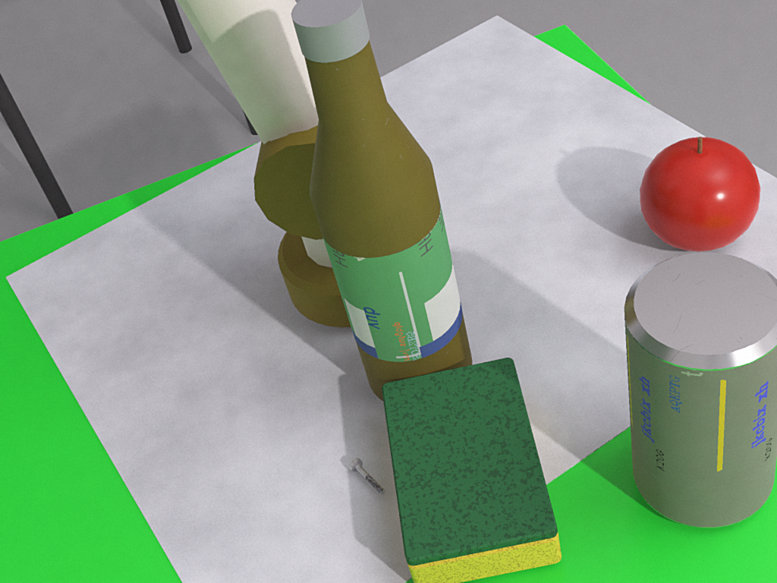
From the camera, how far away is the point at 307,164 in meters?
0.560

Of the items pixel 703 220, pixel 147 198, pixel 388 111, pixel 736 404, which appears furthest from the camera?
pixel 147 198

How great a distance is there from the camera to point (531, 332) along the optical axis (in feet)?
2.006

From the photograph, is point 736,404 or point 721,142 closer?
point 736,404

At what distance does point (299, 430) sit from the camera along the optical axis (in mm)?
593

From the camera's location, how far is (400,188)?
0.489 m

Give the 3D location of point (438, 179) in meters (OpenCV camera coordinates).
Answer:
(0.034, -0.075, 0.723)

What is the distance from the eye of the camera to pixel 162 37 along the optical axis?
91.45 inches

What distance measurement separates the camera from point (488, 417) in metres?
0.538

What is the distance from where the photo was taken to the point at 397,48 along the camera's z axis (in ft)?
6.941

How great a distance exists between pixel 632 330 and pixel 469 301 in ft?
0.662

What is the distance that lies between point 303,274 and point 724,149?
0.247 m

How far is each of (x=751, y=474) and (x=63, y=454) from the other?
0.372 m

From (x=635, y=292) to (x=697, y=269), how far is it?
0.094 ft

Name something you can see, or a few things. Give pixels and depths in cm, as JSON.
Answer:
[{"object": "sponge", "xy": [468, 475], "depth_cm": 51.6}, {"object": "bolt", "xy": [359, 467], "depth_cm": 56.1}]

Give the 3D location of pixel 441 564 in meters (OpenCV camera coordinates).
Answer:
(0.024, 0.125, 0.494)

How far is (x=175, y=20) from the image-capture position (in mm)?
2205

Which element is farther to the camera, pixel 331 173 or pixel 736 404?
pixel 331 173
